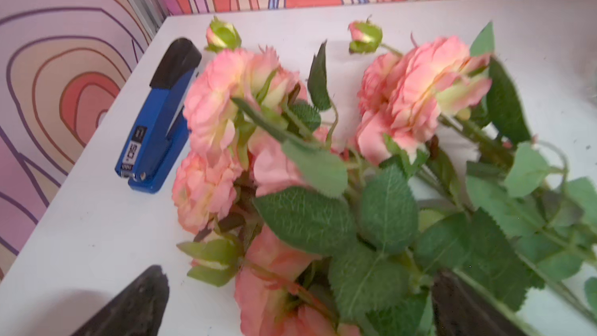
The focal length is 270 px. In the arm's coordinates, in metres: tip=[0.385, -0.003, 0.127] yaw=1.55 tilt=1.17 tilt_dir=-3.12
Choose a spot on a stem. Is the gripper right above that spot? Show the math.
Stem: at (557, 287)
Where the gripper would land: (305, 311)
Error right in the image ≈ 0.165 m
Error up in the image ≈ 0.016 m
Image right, in the arm's axes = (cos(yaw), sin(yaw)) = (cos(1.55), sin(1.55)) = (0.021, 1.000)
Image up, in the arm's axes = (-sin(yaw), cos(yaw)) = (-1.000, 0.021)
Move = error right · image right + error up · image up = 0.165 · (0.021, 1.000) + 0.016 · (-1.000, 0.021) = (-0.013, 0.165) m
Goal = tip + move = (0.385, -0.003) + (-0.013, 0.165) = (0.372, 0.162) m
Length of the move = √((-0.013)² + 0.165²) = 0.166 m
Lined up (within 0.02 m)? 0.166 ≥ 0.02, so no
